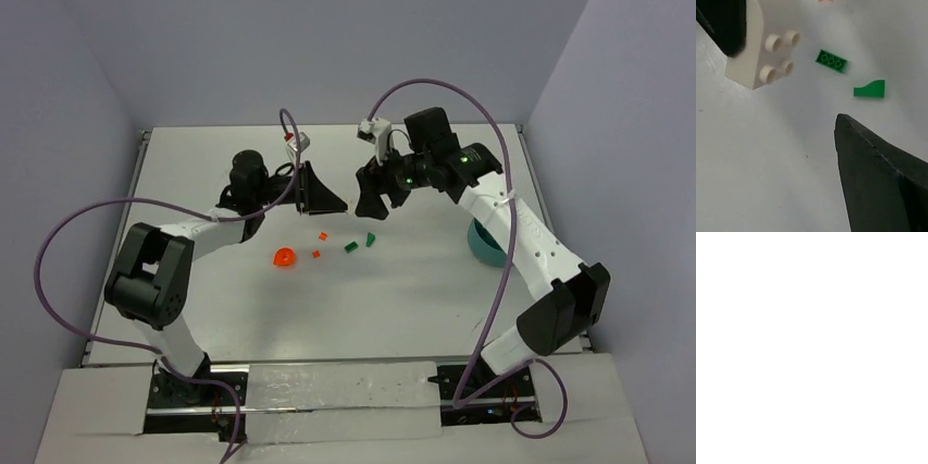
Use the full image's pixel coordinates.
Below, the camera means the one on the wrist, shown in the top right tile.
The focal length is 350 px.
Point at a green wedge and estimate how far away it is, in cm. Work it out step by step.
Location: (869, 89)
Opposite edges: (853, 89), (885, 89)
Span in pixels = 885 − 853 = 32 px
True span ≈ 3.2 cm
Depth = focal length × true span / span in pixels = 350 × 3.2 / 32 = 35.0 cm
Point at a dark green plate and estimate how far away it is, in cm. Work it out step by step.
Location: (832, 58)
Opposite edges: (818, 55), (846, 67)
Span in pixels = √((846 − 818)² + (67 − 55)²) = 30 px
True span ≈ 3.3 cm
Depth = focal length × true span / span in pixels = 350 × 3.3 / 30 = 38.5 cm
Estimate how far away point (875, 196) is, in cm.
9.2
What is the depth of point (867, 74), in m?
0.379
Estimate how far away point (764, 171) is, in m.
0.404
